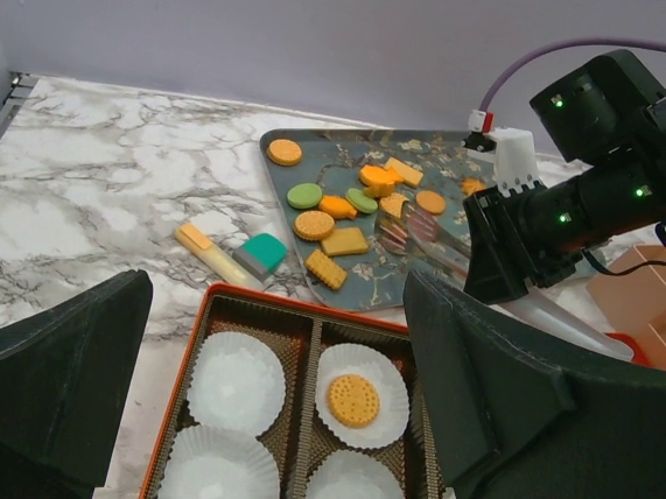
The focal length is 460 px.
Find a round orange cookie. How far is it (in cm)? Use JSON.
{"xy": [353, 402], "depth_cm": 41.3}
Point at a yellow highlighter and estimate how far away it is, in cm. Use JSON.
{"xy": [188, 233], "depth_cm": 50.4}
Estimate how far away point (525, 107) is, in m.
0.767
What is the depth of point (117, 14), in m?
0.619
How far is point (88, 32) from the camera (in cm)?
63.3
